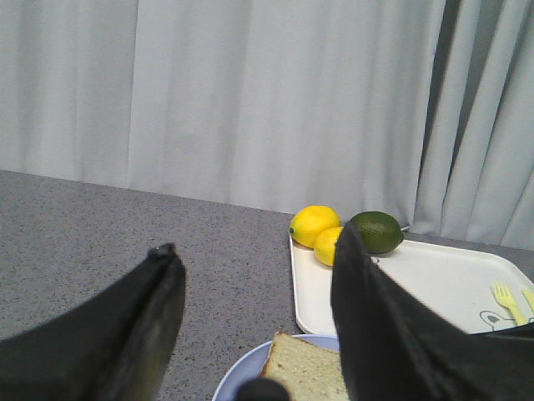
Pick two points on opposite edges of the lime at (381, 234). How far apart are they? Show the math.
Physical size ≈ 7.0 cm
Edge pixels: (368, 211), (390, 250)
Size in pixels = √((390 - 368)² + (250 - 211)²) = 45 px
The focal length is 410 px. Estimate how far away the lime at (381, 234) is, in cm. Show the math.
Distance from the camera = focal length · physical size / size in pixels = 410 · 7.0 / 45 = 63.8 cm
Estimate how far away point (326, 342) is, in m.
0.417
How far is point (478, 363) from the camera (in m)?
0.067
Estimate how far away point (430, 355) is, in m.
0.072
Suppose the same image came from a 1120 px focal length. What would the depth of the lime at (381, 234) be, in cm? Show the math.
Distance from the camera = focal length · physical size / size in pixels = 1120 · 7.0 / 45 = 174.2 cm
